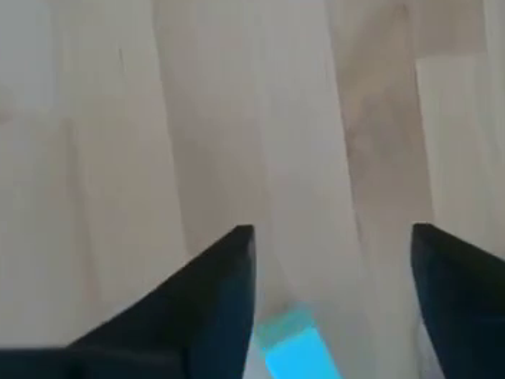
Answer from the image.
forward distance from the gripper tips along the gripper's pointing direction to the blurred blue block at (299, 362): 0.078 m.
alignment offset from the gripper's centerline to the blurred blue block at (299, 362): Left by 0.005 m / down by 0.110 m.
